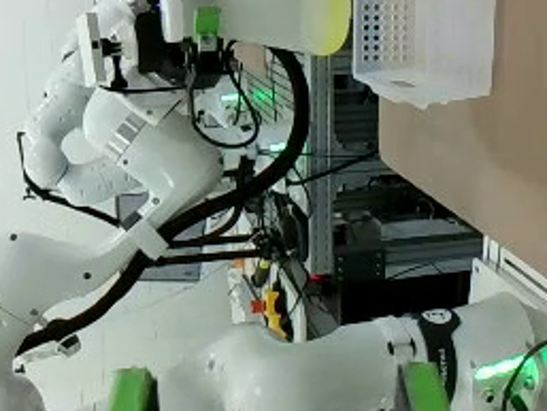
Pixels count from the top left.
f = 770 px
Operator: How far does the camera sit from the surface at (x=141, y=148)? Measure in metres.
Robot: 0.856
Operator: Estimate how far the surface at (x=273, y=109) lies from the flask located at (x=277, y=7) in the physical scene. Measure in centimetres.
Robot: 151.3
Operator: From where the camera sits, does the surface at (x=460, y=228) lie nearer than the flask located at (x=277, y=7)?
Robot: nope
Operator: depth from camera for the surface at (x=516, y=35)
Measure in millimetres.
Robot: 668
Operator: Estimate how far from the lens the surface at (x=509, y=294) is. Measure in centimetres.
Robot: 95.3
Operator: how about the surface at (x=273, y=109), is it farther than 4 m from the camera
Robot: nope
